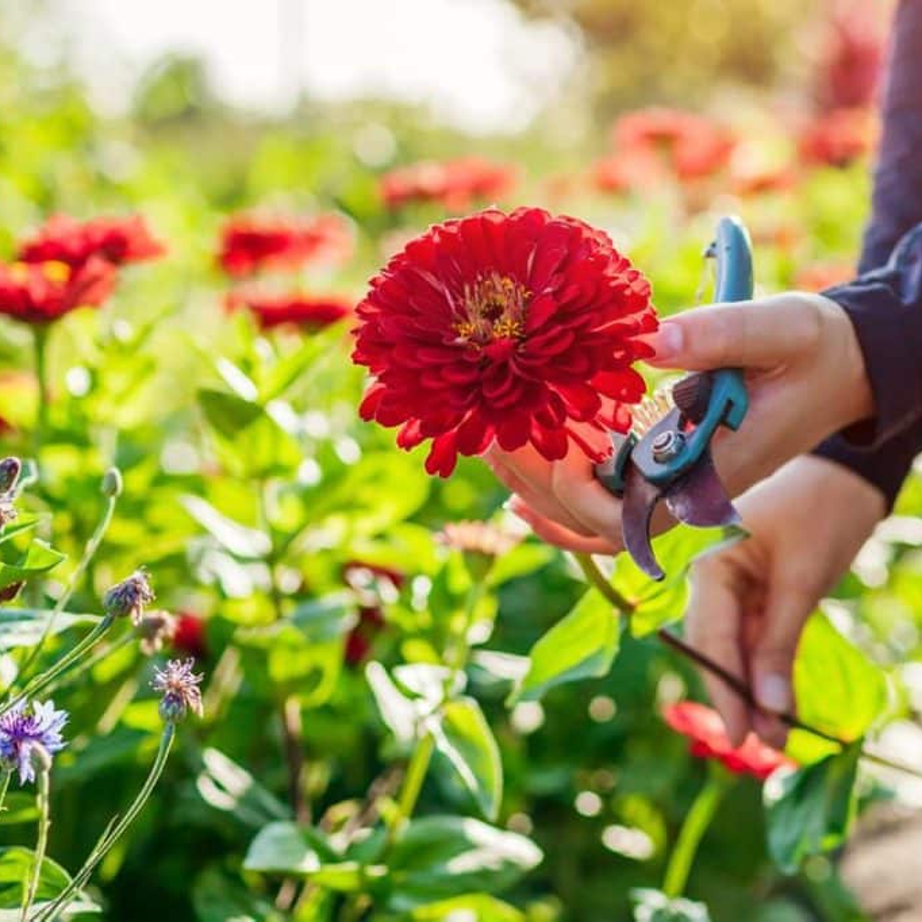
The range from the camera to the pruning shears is 108.6 cm.
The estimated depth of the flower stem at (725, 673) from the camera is 130.4 cm.
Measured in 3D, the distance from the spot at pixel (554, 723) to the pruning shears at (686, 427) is 73.8 cm.
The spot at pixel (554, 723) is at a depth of 179.1 cm.
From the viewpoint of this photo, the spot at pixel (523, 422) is 96.7 cm away.
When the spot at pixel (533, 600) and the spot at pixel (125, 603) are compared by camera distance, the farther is the spot at pixel (533, 600).
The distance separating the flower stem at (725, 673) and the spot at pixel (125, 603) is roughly 42.6 cm.
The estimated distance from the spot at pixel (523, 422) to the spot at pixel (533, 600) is 79.1 cm.
